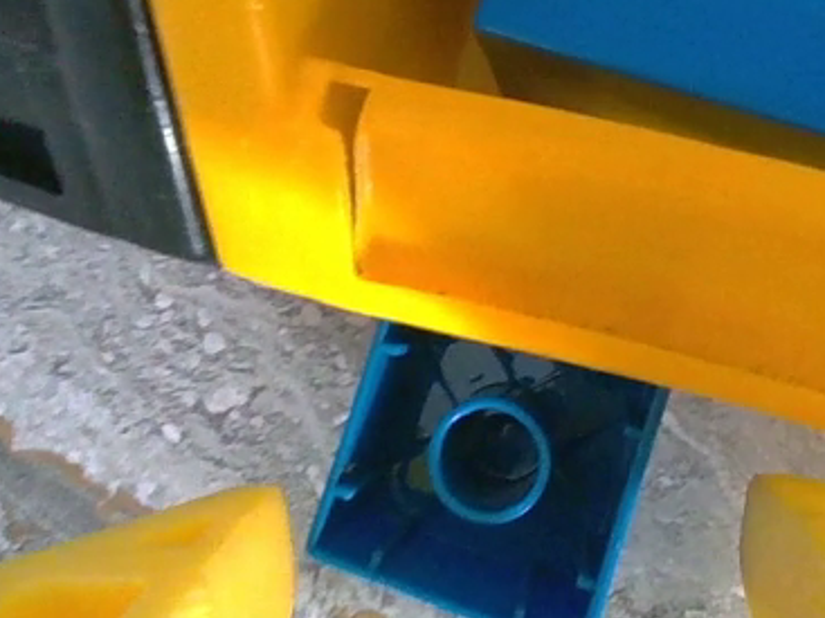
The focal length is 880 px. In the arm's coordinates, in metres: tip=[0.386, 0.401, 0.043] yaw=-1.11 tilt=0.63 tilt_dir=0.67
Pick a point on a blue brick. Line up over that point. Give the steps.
Blue brick: pixel (486, 484)
Spot straight below the gripper: (519, 523)
Offset right in the image ~ -0.004 m
Offset up in the image ~ 0.004 m
Image right, in the arm's axes = (cos(yaw), sin(yaw)) = (cos(-1.11), sin(-1.11)) = (0.445, -0.896)
Image up, in the arm's axes = (-sin(yaw), cos(yaw)) = (0.896, 0.445)
Move = offset right * image right + offset up * image up = -0.004 * (0.445, -0.896) + 0.004 * (0.896, 0.445) = (0.002, 0.005) m
New position = tip + move = (0.386, 0.401) + (0.002, 0.005) = (0.388, 0.406) m
Distance to move = sqrt(0.002**2 + 0.005**2) = 0.005 m
Lined up before the move (within 0.02 m)? 0.005 < 0.02, so yes
